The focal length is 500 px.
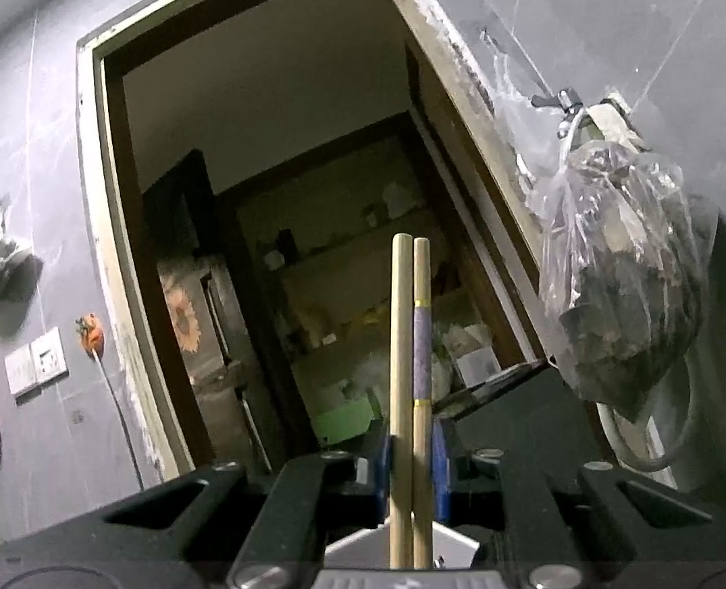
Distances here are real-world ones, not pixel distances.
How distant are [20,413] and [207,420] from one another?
79.1 cm

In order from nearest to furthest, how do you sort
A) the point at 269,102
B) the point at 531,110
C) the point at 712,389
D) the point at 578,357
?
the point at 578,357 < the point at 712,389 < the point at 531,110 < the point at 269,102

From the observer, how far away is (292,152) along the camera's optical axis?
2.180 meters

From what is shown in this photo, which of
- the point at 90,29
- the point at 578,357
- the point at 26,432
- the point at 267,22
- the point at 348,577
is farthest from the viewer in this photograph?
the point at 267,22

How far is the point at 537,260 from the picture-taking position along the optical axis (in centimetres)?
78.9

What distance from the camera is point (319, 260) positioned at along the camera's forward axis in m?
2.141

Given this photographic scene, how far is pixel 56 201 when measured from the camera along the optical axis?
0.913 meters

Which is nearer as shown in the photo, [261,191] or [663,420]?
[663,420]

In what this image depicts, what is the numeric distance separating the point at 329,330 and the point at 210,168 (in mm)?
855

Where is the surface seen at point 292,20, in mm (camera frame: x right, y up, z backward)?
(-245, 880, -1441)

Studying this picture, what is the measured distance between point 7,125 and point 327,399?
60.38 inches

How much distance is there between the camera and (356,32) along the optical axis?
5.314 ft

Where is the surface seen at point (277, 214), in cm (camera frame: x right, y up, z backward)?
(-39.2, 36.1, -225.0)

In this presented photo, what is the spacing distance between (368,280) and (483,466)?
1993 mm

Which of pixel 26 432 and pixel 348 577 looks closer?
pixel 348 577

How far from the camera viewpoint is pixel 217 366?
63.32 inches

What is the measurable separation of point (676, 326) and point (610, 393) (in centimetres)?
9.2

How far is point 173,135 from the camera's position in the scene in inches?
67.87

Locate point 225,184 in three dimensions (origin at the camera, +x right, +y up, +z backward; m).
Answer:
(-0.626, 0.498, -2.193)

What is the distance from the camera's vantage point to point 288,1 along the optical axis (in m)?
1.353

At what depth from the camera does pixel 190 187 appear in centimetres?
173.8

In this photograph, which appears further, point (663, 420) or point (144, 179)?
point (144, 179)

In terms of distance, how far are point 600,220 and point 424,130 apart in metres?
1.698
